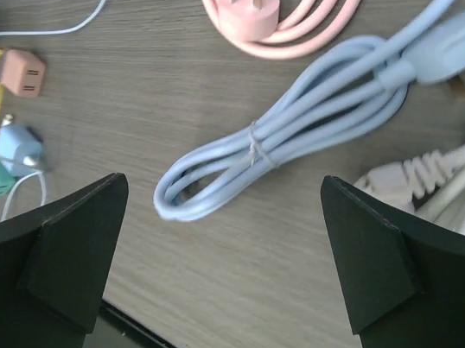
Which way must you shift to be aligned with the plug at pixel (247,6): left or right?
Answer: right
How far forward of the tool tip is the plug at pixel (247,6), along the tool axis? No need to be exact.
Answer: 106 millimetres
